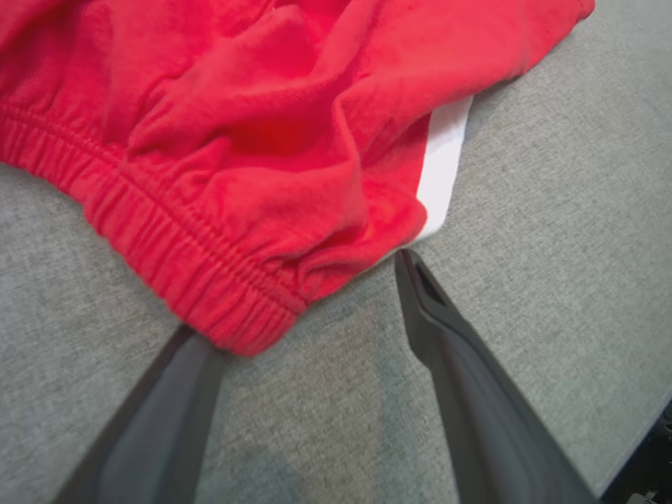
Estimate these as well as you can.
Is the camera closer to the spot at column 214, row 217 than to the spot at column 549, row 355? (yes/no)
yes
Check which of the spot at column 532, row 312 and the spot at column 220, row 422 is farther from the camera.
That would be the spot at column 532, row 312.
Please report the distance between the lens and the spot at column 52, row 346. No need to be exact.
Around 81 mm.
